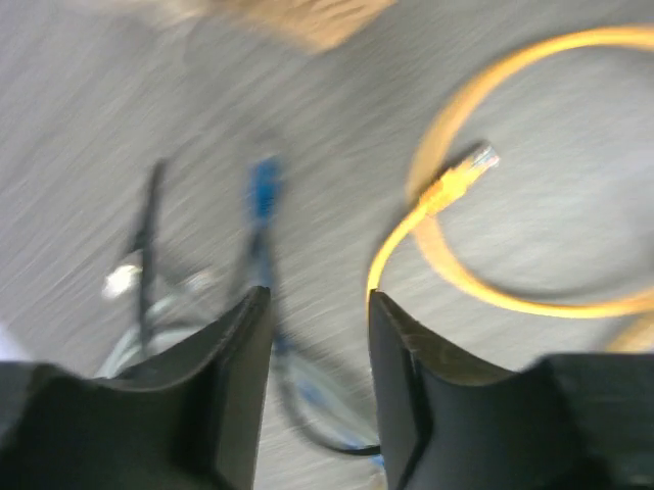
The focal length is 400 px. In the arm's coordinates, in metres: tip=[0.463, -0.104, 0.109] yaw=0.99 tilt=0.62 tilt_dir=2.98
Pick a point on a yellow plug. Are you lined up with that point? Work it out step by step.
Yellow plug: pixel (465, 172)
Spot straight below the gripper: (364, 232)
Gap right in the image ≈ 0.052 m
Gap up in the image ≈ 0.037 m
Image right, in the arm's axes = (cos(yaw), sin(yaw)) = (cos(0.99), sin(0.99)) = (0.549, 0.836)
Image up, in the arm's axes = (-sin(yaw), cos(yaw)) = (-0.836, 0.549)
Move = gap right × image right + gap up × image up = 0.052 × (0.549, 0.836) + 0.037 × (-0.836, 0.549) = (-0.002, 0.064) m
Goal = tip + move = (0.463, -0.104) + (-0.002, 0.064) = (0.461, -0.040) m
Length of the move = √((-0.002)² + 0.064²) = 0.064 m
Lined up (within 0.02 m)? 0.064 ≥ 0.02, so no
